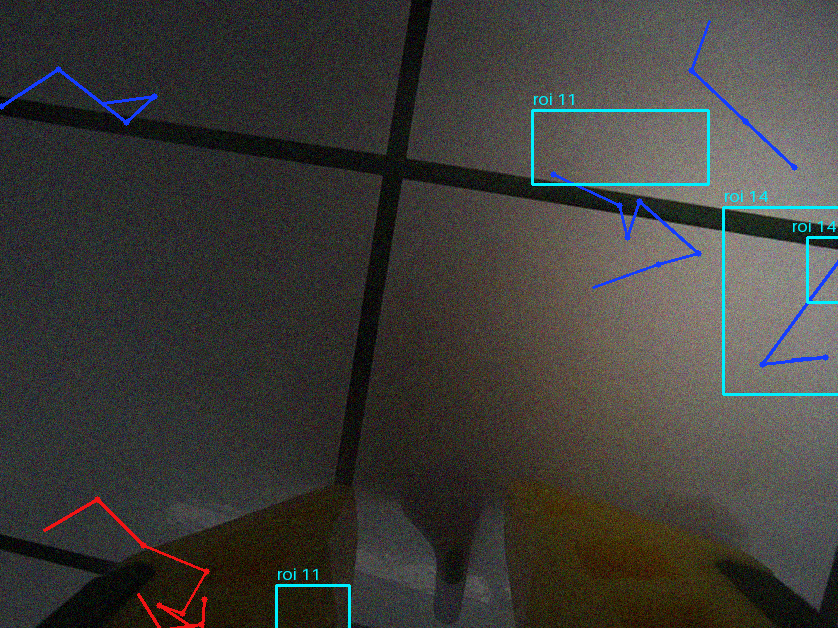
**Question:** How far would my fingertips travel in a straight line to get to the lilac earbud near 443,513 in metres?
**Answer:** around 0.016 m

